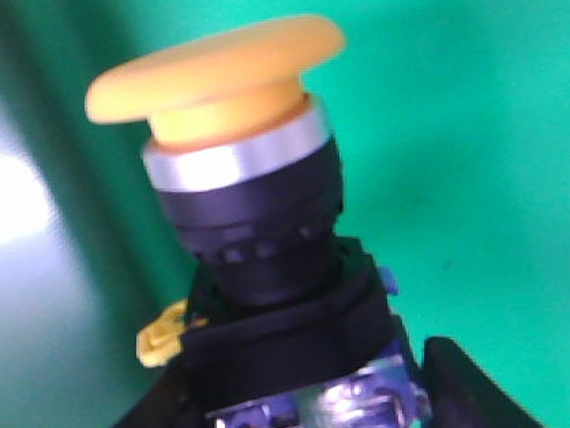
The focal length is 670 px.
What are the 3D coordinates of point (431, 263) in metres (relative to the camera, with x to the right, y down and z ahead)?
(0.049, 0.017, 0.220)

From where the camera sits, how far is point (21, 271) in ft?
0.54

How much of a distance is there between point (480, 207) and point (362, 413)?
130mm

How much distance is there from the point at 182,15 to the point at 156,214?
60 millimetres

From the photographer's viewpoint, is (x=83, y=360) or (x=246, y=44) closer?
(x=246, y=44)

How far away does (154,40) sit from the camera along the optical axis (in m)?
0.20

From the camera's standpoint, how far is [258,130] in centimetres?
9.1

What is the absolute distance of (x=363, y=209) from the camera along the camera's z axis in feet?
0.70

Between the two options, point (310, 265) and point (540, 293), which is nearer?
point (310, 265)

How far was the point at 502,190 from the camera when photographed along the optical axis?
0.21 metres

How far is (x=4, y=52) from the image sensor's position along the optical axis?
16.9cm

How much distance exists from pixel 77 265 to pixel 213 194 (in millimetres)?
87

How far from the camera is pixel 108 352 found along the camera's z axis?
0.552ft

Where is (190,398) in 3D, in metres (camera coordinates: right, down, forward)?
(-0.013, 0.026, 0.097)

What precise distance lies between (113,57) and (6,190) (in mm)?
60

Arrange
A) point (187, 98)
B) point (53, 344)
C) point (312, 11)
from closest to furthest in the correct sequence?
point (187, 98) → point (53, 344) → point (312, 11)

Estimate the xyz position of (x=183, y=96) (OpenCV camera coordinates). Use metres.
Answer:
(-0.013, -0.015, 0.088)

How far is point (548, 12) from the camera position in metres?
0.20

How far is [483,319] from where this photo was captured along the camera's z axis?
0.23 metres

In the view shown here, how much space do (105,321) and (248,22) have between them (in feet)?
0.32

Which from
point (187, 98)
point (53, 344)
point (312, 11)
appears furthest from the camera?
point (312, 11)

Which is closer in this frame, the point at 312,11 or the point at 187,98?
the point at 187,98

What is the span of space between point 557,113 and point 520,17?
3.3 cm
